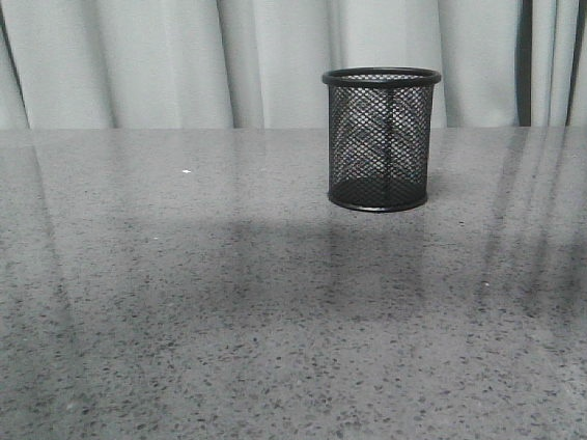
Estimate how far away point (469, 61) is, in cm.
68.4
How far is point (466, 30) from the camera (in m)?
0.672
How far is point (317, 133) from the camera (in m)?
0.678
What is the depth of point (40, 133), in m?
0.668
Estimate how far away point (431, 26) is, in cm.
62.6
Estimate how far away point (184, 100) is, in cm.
65.7
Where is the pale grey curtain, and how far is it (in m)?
(64, 63), 0.637 m
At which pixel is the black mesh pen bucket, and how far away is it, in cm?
(384, 169), 37.0 cm
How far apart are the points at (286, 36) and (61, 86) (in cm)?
29.4
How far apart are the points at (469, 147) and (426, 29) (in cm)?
17.7
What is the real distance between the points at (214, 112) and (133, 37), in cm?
14.9
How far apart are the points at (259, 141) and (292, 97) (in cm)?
9.2
